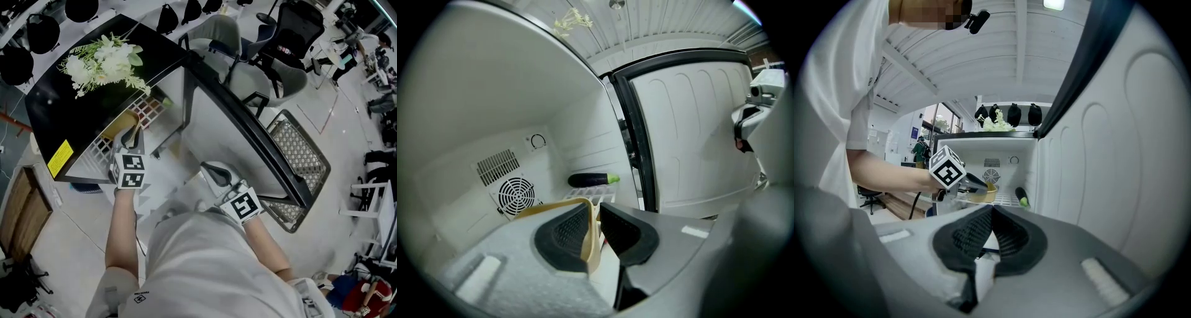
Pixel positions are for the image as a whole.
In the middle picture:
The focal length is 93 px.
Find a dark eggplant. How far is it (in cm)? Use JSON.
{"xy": [591, 181], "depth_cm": 26.0}
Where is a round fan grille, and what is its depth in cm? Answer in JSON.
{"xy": [517, 194], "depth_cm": 16.0}
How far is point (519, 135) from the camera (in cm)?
19.5
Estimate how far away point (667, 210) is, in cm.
24.3
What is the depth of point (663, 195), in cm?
22.7
